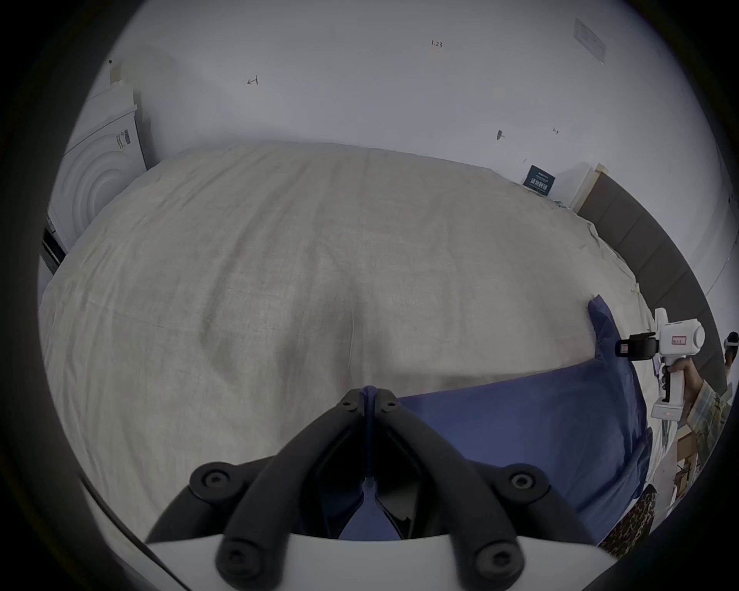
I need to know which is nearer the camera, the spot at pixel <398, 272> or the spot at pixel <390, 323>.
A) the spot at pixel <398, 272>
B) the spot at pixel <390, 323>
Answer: B
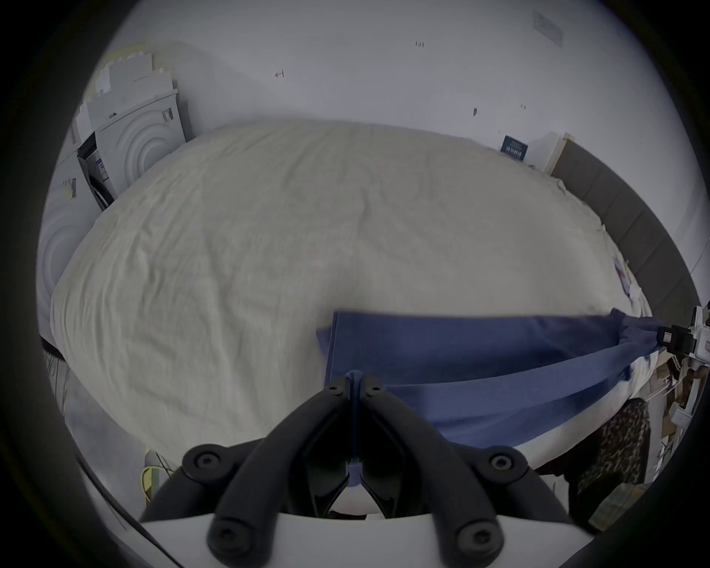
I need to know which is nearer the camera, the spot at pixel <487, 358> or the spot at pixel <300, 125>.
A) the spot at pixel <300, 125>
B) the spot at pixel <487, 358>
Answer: B
